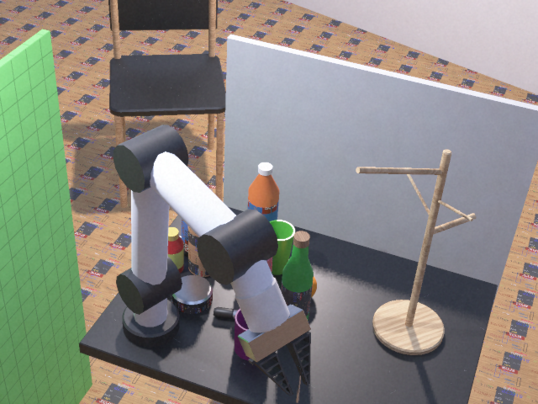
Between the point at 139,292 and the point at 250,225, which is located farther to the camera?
the point at 139,292

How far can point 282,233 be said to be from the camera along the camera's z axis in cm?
180.1

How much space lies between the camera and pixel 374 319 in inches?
67.05

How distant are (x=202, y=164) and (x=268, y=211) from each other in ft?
6.054

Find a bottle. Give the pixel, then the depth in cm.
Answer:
(298, 274), 158.8 cm

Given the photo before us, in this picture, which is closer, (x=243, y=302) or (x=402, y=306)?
(x=243, y=302)

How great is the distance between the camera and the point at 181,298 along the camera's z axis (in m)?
1.691

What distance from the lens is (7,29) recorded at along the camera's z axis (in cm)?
447.1

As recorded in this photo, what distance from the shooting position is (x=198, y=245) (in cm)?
128.2

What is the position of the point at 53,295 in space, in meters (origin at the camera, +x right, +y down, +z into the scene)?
(-0.577, 0.251, 2.249)

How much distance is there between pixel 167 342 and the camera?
1.638 meters

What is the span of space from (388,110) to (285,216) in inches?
17.89

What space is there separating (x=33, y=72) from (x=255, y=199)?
581 mm

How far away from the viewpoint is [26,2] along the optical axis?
4732 millimetres

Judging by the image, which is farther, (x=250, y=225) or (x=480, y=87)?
(x=480, y=87)

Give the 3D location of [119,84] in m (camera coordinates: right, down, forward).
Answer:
(-0.570, -0.448, 3.209)

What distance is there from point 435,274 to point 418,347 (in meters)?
0.236

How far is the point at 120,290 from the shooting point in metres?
1.594

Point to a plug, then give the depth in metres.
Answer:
(224, 313), 1.687 metres
